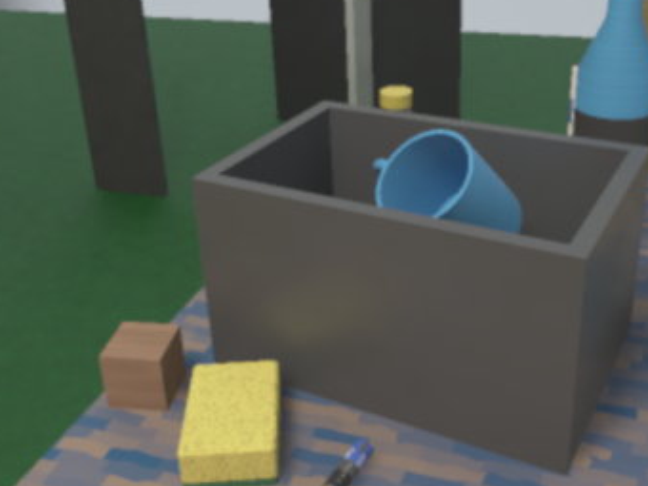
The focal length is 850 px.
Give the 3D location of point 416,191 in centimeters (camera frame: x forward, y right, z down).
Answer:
(67.4, 7.4, -4.1)

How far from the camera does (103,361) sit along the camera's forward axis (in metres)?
0.66

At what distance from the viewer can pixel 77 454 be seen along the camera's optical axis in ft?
2.10

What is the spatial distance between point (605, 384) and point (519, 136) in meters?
0.21

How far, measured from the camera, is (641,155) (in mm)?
648

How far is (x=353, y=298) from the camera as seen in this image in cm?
61.9

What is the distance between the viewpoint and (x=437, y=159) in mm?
660

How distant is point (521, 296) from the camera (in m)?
0.55

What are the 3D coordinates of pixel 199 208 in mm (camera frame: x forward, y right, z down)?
(660, -96, -27)

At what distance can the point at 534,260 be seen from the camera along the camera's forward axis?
529mm

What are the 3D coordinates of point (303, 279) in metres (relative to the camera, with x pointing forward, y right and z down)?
(0.636, -0.015, 0.026)

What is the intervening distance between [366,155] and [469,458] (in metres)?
0.30

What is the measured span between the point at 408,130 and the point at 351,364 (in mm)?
224

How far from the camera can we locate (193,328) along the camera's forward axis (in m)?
0.78

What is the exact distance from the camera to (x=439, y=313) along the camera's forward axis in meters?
0.58
